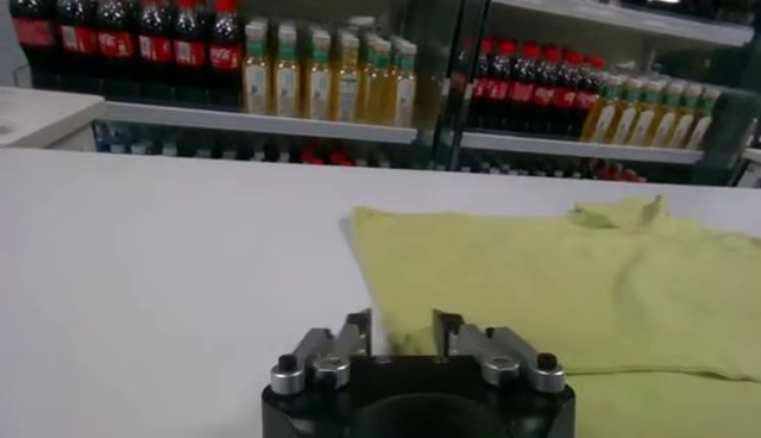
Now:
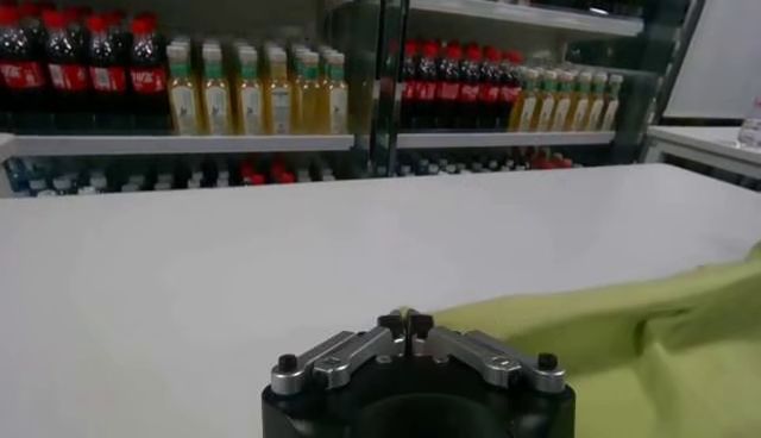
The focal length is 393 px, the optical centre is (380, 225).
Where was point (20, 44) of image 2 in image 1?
[117, 15]
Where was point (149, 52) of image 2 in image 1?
[229, 30]
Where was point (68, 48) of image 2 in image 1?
[157, 21]
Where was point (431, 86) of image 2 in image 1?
[503, 85]
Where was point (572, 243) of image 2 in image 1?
[658, 263]
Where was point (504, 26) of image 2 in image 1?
[588, 29]
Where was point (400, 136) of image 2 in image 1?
[465, 134]
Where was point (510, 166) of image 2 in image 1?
[576, 177]
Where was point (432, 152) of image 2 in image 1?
[495, 156]
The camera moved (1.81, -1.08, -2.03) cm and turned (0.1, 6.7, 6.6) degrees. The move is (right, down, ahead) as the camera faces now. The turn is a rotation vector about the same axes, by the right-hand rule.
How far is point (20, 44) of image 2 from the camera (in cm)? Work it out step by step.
Same point in image 1: (117, 15)
Lens distortion: small
Corrected for the turn = (117, 15) rotated by (-0.1, -6.7, -6.6) degrees = (19, 33)
Shift in y = 33 − 44 = -11 px
Pixels from centre = 33 − 225 = -192 px
Depth = (focal length × move down − pixels from centre × move ahead) / shift = (393 × (-1.08) − (-192) × (-2.03)) / (-11) = (-424.44 − 389.76) / (-11) = -814.2 / (-11) = 74.0 cm
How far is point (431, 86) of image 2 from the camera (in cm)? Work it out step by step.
Same point in image 1: (503, 85)
Lens distortion: small
Corrected for the turn = (503, 85) rotated by (-0.1, -6.7, -6.6) degrees = (438, 79)
Shift in x = 438 − 431 = 7 px, too small to triangulate
Depth by eye ≈ 108.8 cm
